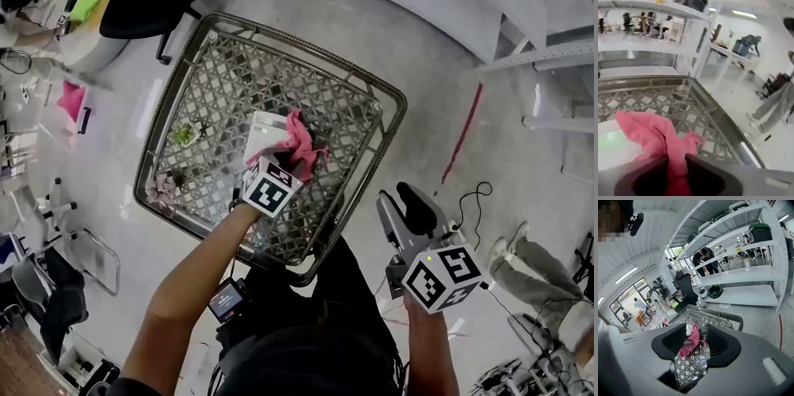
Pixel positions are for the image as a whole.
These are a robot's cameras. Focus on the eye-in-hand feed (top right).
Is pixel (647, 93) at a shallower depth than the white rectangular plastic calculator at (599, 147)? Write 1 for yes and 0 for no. 0
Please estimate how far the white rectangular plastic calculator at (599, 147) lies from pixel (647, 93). Approx. 187 mm.
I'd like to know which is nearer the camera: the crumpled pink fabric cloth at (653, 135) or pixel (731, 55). The crumpled pink fabric cloth at (653, 135).
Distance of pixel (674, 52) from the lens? Approx. 921 mm.
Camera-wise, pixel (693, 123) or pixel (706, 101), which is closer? Pixel (693, 123).
